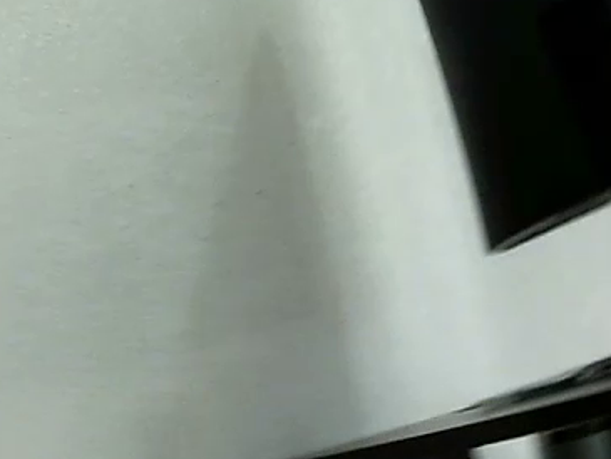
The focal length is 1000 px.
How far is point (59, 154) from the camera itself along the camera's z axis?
373 millimetres

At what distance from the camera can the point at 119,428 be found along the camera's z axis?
0.350 meters

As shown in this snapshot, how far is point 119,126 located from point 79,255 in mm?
62

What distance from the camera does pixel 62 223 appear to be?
364mm

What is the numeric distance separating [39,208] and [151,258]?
51 mm

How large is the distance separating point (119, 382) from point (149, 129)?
110 mm

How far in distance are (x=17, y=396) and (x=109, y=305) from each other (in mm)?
54

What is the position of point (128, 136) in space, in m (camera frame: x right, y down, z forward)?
(-0.072, -0.038, 0.399)

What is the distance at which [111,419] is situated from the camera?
0.349m

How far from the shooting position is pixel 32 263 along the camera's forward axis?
0.349 m

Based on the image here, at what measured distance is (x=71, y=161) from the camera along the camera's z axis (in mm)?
375

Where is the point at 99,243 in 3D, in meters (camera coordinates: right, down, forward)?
(-0.078, 0.005, 0.371)

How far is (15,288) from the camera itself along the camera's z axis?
34.0cm

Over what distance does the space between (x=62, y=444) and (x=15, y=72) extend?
0.475ft

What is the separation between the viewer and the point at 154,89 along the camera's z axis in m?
0.417

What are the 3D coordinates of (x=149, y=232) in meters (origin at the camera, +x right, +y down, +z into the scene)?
(-0.061, 0.001, 0.390)

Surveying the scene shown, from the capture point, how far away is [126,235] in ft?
1.251
